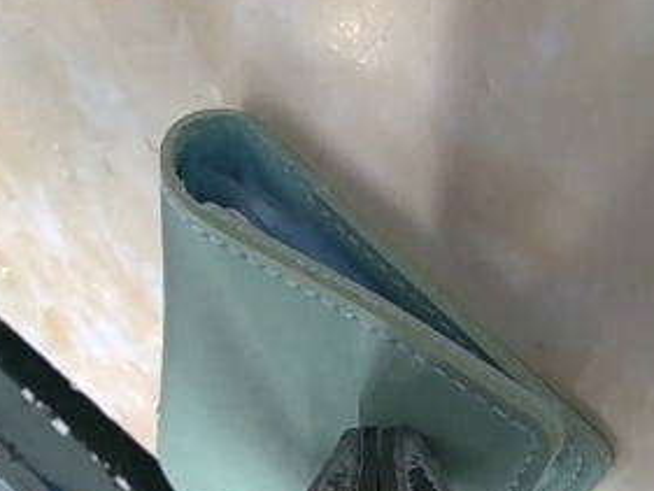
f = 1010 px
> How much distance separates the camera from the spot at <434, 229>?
5 inches
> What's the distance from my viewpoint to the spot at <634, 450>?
5 inches
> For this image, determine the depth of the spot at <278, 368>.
6 inches
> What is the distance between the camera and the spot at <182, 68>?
6 inches
